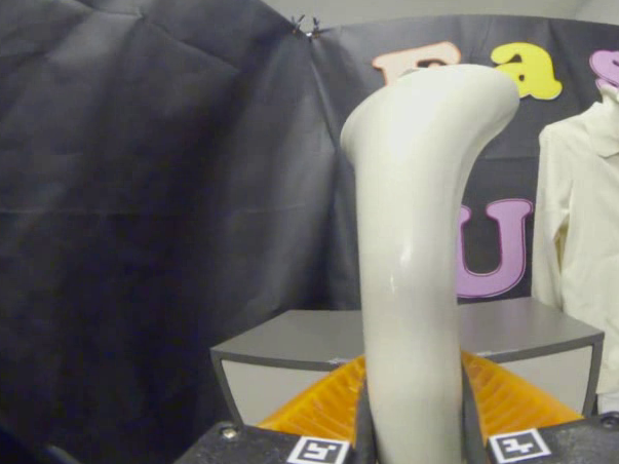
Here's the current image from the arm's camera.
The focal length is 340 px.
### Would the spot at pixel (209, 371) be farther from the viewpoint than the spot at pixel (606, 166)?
Yep

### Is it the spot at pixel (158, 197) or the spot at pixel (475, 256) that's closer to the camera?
spot at pixel (158, 197)

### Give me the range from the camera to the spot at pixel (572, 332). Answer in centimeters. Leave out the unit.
29.0

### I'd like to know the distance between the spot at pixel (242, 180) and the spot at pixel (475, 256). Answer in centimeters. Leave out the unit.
57.3

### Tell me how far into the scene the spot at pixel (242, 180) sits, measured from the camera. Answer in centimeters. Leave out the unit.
70.2

